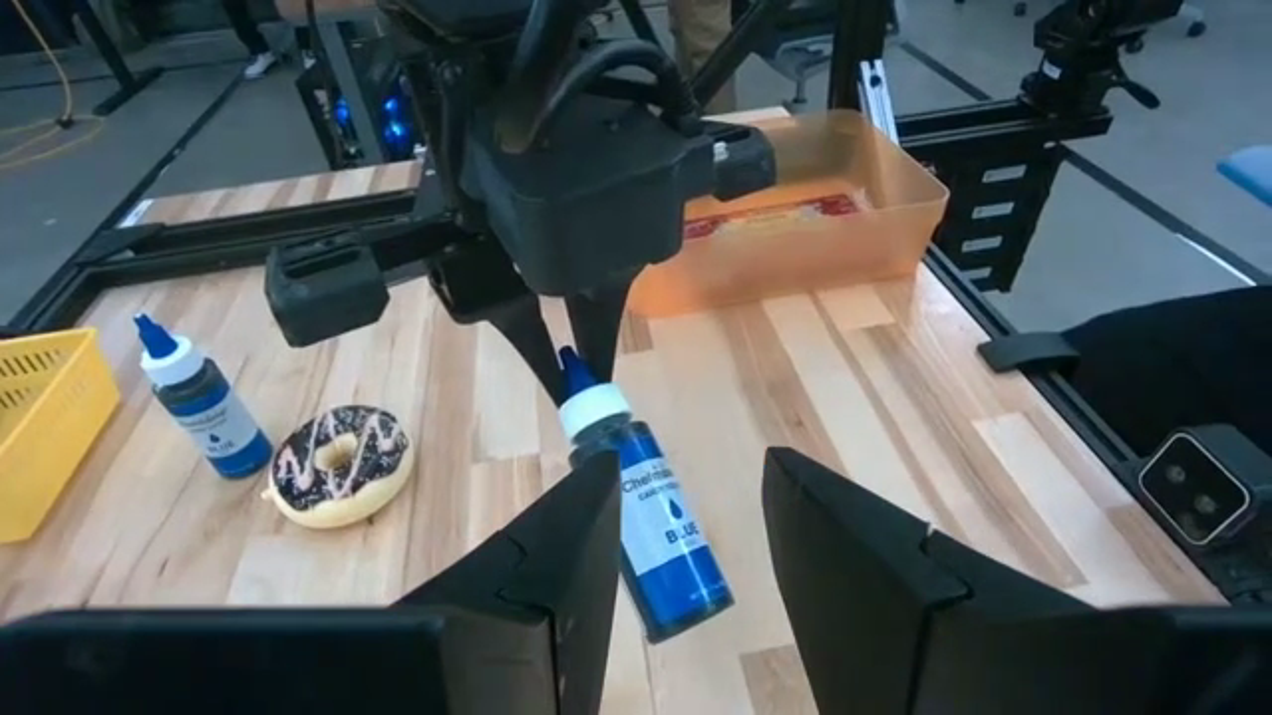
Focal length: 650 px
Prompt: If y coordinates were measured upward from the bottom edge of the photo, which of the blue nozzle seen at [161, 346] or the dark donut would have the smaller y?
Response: The dark donut

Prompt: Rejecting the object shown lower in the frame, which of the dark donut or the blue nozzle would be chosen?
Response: The blue nozzle

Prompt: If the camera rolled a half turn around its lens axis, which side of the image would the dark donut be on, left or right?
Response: Right

